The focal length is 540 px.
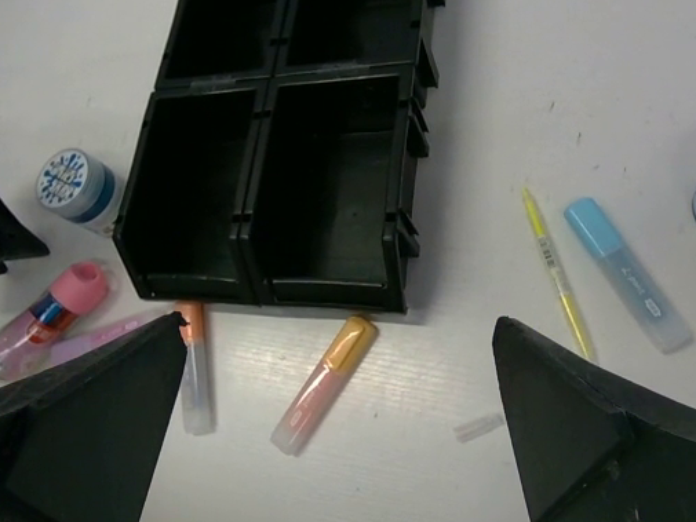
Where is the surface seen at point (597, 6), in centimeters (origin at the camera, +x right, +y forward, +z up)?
(21.1, 44.9, 21.6)

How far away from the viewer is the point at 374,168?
0.467m

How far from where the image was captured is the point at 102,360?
0.108m

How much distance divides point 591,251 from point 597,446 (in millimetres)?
327

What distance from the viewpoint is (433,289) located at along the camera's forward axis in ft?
1.381

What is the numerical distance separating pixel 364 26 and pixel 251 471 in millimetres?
410

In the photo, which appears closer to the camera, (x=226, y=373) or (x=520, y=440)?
(x=520, y=440)

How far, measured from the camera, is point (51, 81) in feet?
2.171

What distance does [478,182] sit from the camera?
436 millimetres

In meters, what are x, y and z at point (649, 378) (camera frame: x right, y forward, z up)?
(0.200, 0.353, -0.078)

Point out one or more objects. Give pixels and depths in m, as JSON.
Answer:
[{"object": "thin yellow pen", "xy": [556, 269], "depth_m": 0.389}, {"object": "blue marker", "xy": [627, 274], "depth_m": 0.364}, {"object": "tray", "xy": [325, 210], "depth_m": 0.470}]

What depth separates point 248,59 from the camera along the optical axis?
0.549 meters

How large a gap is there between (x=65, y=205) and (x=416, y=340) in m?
0.335

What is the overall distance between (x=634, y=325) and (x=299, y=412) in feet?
0.820

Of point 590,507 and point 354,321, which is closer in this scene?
point 590,507

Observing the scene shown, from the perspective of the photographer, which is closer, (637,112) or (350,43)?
(637,112)

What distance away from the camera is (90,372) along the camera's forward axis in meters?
0.102

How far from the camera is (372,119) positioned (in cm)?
45.7
